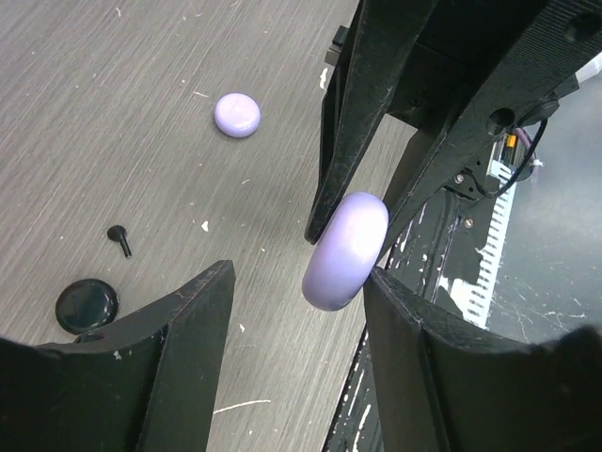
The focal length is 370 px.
Relative to the camera, is point column 97, row 72 nearer than point column 511, row 147?
Answer:
yes
Need to know if point column 39, row 366 is further from the camera than point column 113, row 261.
Answer:
no
If I'm looking through this camera, how far away is point column 244, row 15 (mm)?
Answer:
around 453 mm
Say the depth of point column 313, row 265. Give it in mm.
Answer:
around 132 mm
what is distance of point column 410, row 143 to the camera
Give it in mm.
Answer:
around 175 mm
